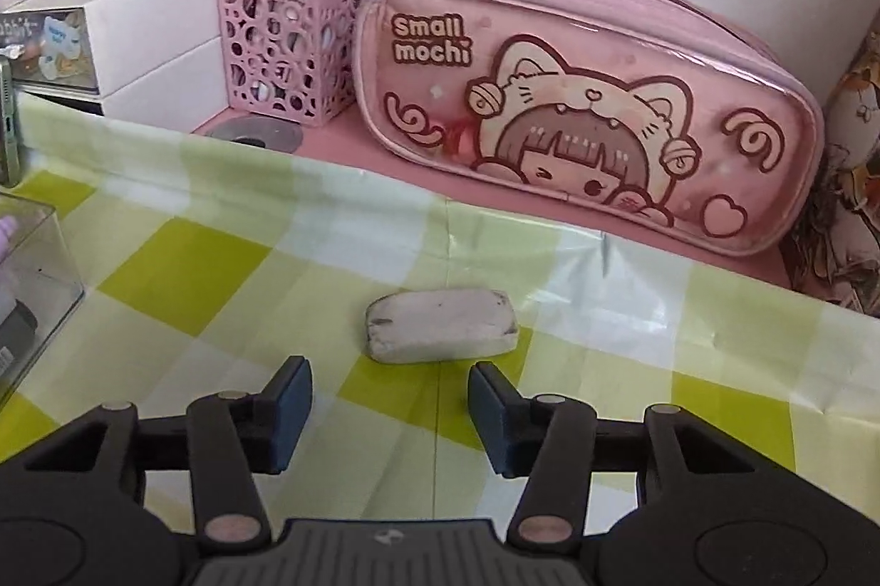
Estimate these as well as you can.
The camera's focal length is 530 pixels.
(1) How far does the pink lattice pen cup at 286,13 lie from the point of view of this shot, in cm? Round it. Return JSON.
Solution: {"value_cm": 26}
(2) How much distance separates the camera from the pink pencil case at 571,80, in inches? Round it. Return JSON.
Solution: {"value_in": 8}
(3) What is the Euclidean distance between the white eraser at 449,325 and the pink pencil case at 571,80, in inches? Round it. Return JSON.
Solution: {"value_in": 4}
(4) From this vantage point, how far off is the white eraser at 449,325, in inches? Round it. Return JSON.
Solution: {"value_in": 7}
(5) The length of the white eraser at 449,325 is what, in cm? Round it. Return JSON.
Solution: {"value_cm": 5}
